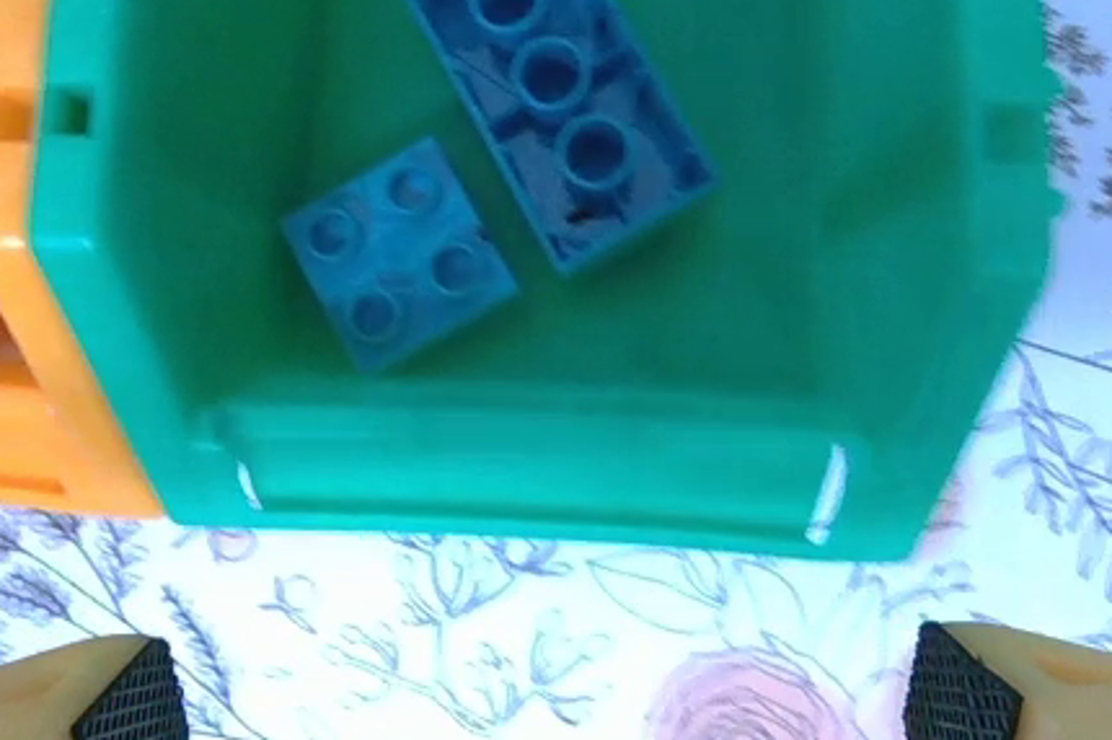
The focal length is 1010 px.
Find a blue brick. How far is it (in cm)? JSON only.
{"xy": [596, 151], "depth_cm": 17.8}
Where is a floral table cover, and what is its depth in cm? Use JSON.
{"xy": [440, 725], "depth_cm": 19.1}
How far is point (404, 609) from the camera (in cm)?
19.4
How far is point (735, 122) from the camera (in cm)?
19.4
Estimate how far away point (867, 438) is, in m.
0.144
